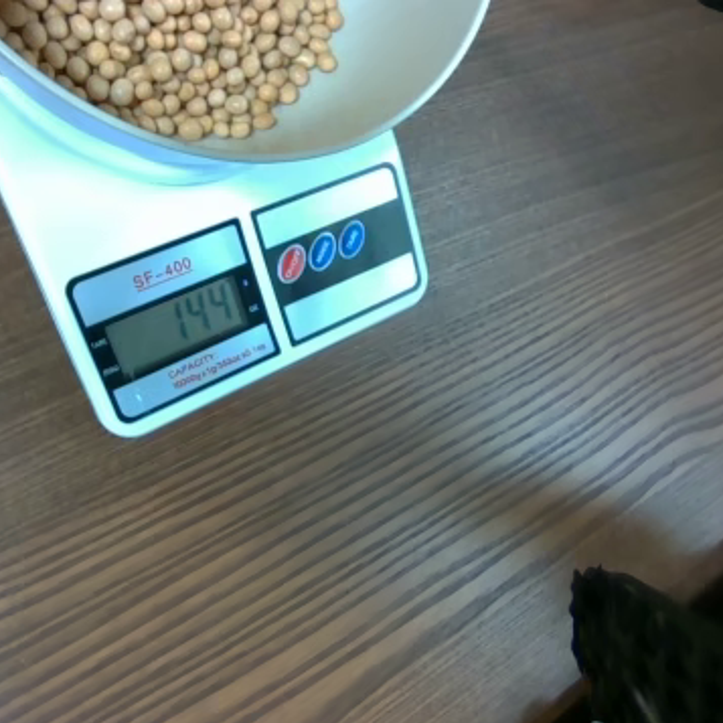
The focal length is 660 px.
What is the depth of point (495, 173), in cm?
32.0
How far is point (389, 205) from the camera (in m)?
0.273
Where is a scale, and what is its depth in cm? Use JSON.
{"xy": [217, 266], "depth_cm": 24.4}
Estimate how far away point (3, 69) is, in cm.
14.4
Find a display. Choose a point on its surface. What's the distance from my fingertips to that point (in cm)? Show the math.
Where the fingertips would meet: pixel (279, 598), depth ≈ 9.5 cm
Display: pixel (158, 335), depth ≈ 23.9 cm
Ahead = object depth - fingertip depth = 23.9 - 9.5 = 14.4 cm
Right of the fingertips ≈ -4.5 cm
Down from the fingertips ≈ -4.5 cm
Distance = √(ahead² + right² + down²) = √(14.4² + (-4.5)² + (-4.5)²) = 15.7 cm
